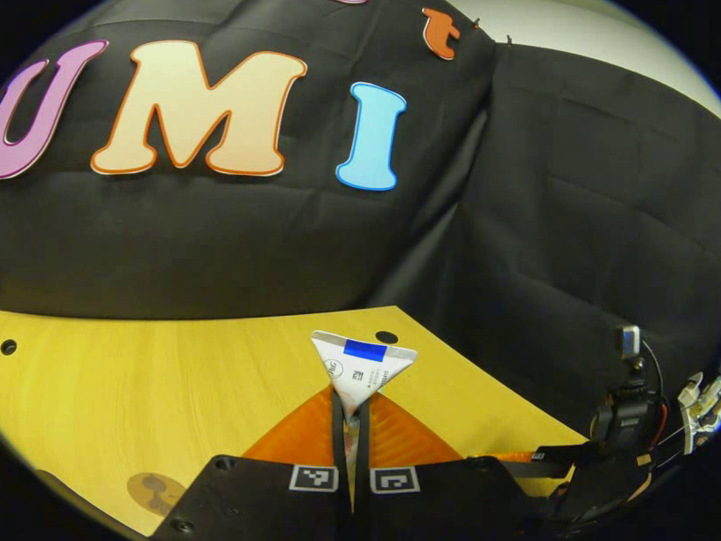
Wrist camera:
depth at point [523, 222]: 62 cm.
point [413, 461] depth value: 8 cm.
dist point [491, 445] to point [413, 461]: 42 cm.
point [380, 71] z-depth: 50 cm.
